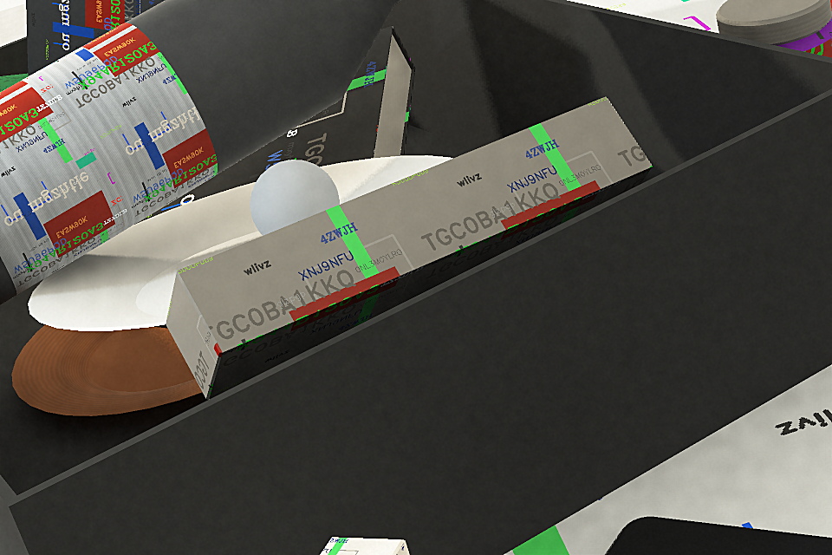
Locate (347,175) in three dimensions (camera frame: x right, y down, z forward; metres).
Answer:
(-0.036, -0.053, 0.882)

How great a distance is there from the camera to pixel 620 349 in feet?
2.235

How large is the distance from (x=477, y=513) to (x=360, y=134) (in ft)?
0.988

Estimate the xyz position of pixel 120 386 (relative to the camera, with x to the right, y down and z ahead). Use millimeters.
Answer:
(-156, 57, 888)

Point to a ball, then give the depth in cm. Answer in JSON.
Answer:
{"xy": [290, 194], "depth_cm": 78.7}

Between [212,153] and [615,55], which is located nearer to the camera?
[212,153]

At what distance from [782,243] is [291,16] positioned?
26.8 centimetres

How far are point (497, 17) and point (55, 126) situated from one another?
294 millimetres

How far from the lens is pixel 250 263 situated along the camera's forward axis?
0.641m

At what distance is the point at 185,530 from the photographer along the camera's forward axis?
0.603 m

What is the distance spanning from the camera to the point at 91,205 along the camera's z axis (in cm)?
79.8

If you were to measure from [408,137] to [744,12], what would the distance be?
0.967 feet

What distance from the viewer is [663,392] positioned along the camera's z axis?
699mm

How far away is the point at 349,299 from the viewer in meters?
0.646

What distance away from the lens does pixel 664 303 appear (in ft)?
2.253

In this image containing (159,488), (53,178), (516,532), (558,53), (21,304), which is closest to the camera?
(159,488)

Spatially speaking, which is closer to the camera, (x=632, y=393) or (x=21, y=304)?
(x=632, y=393)

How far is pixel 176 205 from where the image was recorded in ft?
3.075
